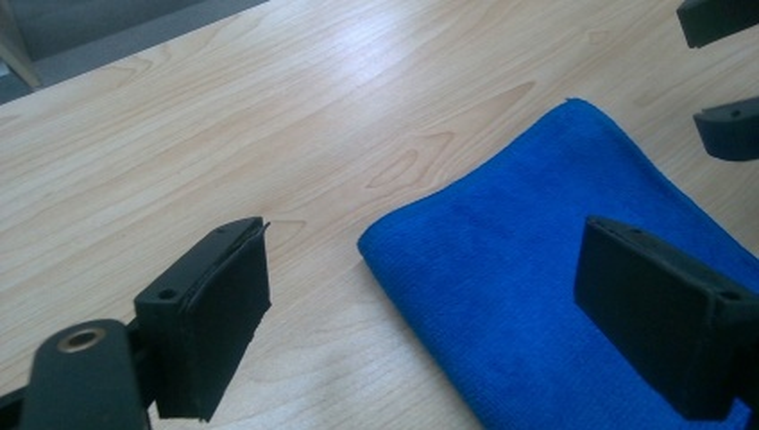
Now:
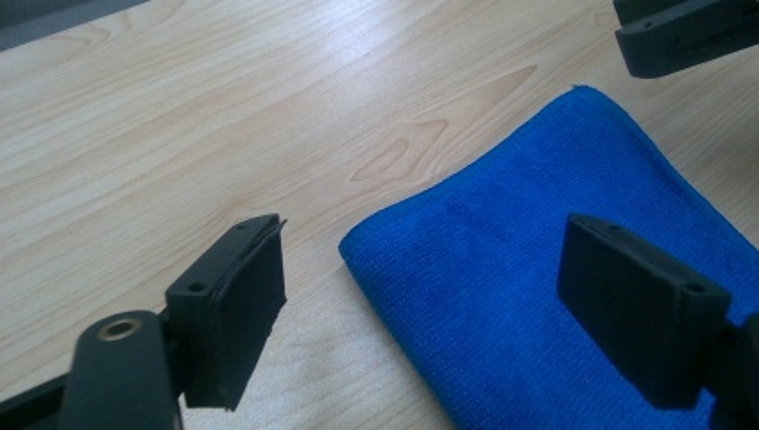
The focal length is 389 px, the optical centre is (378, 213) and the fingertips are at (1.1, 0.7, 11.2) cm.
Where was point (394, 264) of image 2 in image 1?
[406, 256]
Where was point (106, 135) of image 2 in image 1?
[151, 151]
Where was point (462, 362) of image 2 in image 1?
[467, 341]
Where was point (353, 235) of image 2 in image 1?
[370, 233]
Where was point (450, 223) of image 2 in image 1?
[455, 222]
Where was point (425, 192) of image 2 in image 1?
[433, 195]
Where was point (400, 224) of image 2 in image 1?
[410, 223]
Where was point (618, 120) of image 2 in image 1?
[606, 129]
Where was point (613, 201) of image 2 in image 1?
[605, 201]
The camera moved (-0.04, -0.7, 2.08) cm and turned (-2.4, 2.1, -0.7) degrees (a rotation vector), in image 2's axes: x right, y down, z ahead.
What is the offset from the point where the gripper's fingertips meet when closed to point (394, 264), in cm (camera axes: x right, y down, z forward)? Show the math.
Match in image 1: (406, 256)
Lens distortion: small
Without the rotation = (406, 256) rotated by (2.4, -2.1, 0.7) degrees = (391, 240)
Parallax in y = 240 - 264 = -24 px
Pixels from centre = 240 - 213 = 27 px
Depth = (focal length · move down - pixels from centre · move ahead) / parallax = (389 · (-0.7) - 27 · 2.08) / (-24) = (-272.3 - 56.16) / (-24) = -328.46 / (-24) = 13.7 cm
Right of the camera = (x - centre x) · depth / focal length = (394 - 378) · 13.7 / 389 = 0.6 cm
Down from the camera = (y - centre y) · depth / focal length = (264 - 213) · 13.7 / 389 = 1.8 cm
From the fingertips = (right, down, depth) - fingertips = (0.6, 1.8, 13.7) - (1.1, 0.7, 11.2) = (-0.5, 1.1, 2.5) cm
Is that point where the fingertips would close? no
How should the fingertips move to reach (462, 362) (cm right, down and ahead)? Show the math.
Match in image 1: (467, 341)
Lens distortion: small
Without the rotation = (467, 341) rotated by (2.4, -2.1, 0.7) degrees = (450, 323)
Parallax in y = 323 - 362 = -39 px
Pixels from centre = 323 - 213 = 110 px
Depth = (focal length · move down - pixels from centre · move ahead) / parallax = (389 · (-0.7) - 110 · 2.08) / (-39) = (-272.3 - 228.8) / (-39) = -501.1 / (-39) = 12.8 cm
Right of the camera = (x - centre x) · depth / focal length = (462 - 378) · 12.8 / 389 = 2.8 cm
Down from the camera = (y - centre y) · depth / focal length = (362 - 213) · 12.8 / 389 = 4.9 cm
From the fingertips = (right, down, depth) - fingertips = (2.8, 4.9, 12.8) - (1.1, 0.7, 11.2) = (1.7, 4.2, 1.6) cm
Is that point where the fingertips would close? no
